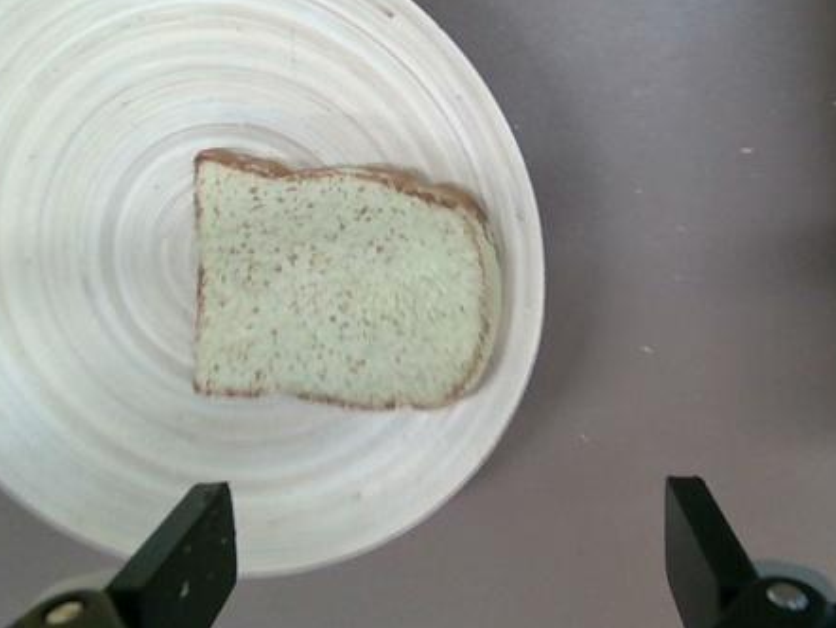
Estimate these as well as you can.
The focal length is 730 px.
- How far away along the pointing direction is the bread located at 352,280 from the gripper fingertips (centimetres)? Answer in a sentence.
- The fingertips would come level with the bread located at 352,280 after a forward move of 17 cm.
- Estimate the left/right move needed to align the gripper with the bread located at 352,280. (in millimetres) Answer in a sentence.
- The lateral offset of the bread located at 352,280 from the gripper fingertips is 53 mm left.
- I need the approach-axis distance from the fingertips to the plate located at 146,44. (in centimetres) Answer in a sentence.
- The plate located at 146,44 lies ahead of the gripper tips, along the gripper axis, by 18 cm.
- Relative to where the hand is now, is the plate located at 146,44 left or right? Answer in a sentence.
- The side of the gripper that the plate located at 146,44 is on is the left.
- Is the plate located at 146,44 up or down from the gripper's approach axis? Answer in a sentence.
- In the tool frame, pointing straight at the plate located at 146,44 requires the gripper to move up.
